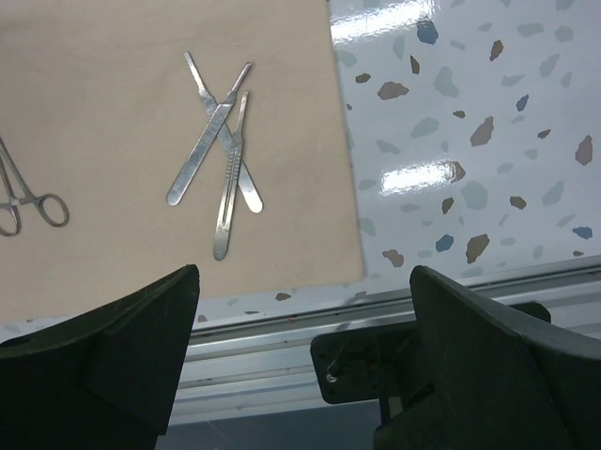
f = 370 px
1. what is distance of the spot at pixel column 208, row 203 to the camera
Approx. 294 mm
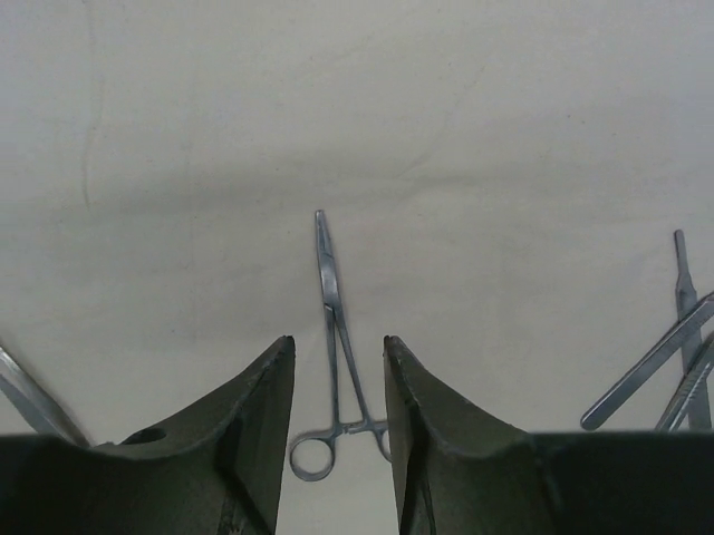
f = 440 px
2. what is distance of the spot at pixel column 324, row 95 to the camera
Approx. 178 mm
